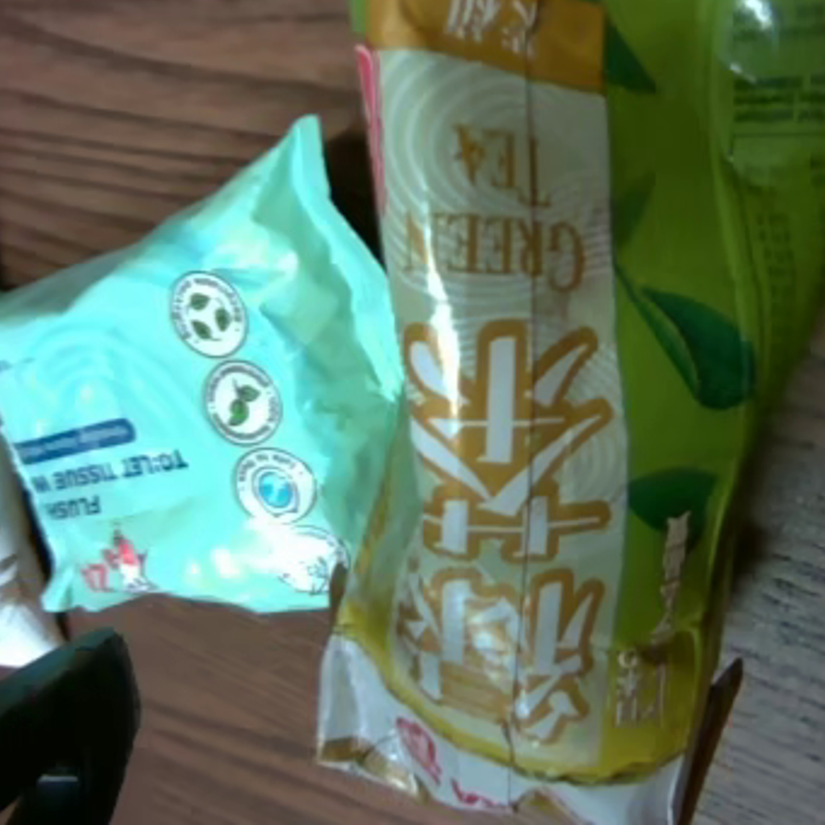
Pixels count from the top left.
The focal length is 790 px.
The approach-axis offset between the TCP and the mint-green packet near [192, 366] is 0.05 m.
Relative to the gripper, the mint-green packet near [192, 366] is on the left.
